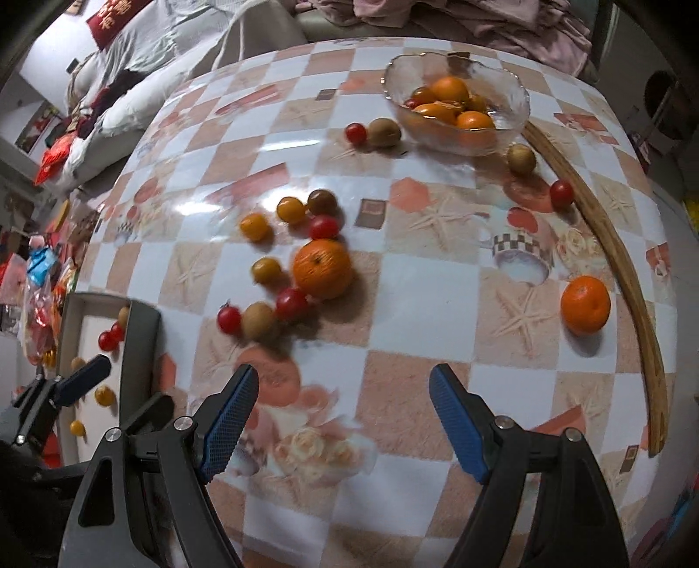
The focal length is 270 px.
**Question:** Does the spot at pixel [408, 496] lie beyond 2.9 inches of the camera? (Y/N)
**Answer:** Y

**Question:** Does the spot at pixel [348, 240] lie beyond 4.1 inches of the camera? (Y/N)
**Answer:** Y

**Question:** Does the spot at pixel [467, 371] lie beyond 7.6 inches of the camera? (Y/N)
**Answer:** N

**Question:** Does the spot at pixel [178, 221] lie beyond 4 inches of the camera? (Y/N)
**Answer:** Y

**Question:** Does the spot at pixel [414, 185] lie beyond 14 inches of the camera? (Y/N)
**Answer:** N

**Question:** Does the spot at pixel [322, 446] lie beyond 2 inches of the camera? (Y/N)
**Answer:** Y

